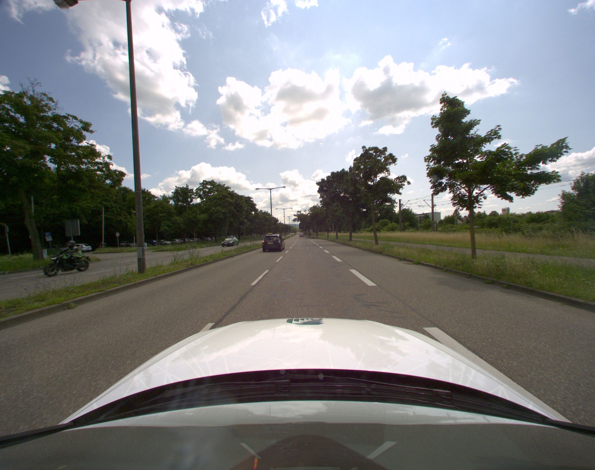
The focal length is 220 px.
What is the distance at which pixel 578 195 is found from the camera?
18.5m

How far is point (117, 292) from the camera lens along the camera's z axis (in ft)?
19.7

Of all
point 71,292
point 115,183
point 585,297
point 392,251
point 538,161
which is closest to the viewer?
point 585,297

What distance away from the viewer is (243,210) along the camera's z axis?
4841 cm

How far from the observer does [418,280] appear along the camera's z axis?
725 cm

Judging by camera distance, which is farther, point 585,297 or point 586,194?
point 586,194

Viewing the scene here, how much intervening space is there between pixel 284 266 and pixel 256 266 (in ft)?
4.44

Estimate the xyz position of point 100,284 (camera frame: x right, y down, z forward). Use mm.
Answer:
(-5732, 1431, 6358)

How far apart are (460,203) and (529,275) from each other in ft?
13.7

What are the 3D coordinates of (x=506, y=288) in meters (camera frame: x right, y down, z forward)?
(5.50, 1.46, 5.99)

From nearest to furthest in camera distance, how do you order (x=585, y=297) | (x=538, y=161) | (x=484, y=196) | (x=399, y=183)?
(x=585, y=297)
(x=538, y=161)
(x=484, y=196)
(x=399, y=183)

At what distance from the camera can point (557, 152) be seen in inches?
286

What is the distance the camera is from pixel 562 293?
4909 mm

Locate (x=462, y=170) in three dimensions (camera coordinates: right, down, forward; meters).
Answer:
(6.59, -2.55, 9.12)

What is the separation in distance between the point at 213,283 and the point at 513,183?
10225 millimetres

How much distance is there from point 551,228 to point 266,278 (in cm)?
2313

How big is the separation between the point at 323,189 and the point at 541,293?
2972cm

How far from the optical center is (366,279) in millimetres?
7487

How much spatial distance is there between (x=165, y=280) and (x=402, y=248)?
14574 mm

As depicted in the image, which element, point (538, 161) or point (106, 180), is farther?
point (106, 180)

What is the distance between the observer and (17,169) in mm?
13627

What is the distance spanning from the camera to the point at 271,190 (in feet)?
136
